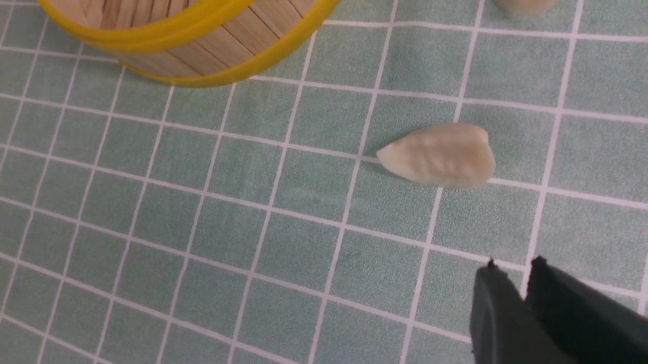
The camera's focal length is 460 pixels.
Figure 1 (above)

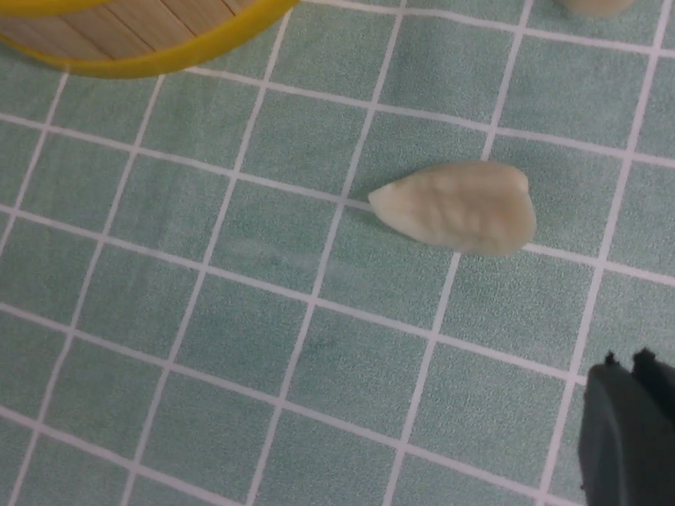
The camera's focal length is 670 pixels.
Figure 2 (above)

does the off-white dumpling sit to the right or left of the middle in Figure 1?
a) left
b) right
b)

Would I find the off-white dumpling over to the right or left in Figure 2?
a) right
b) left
a)

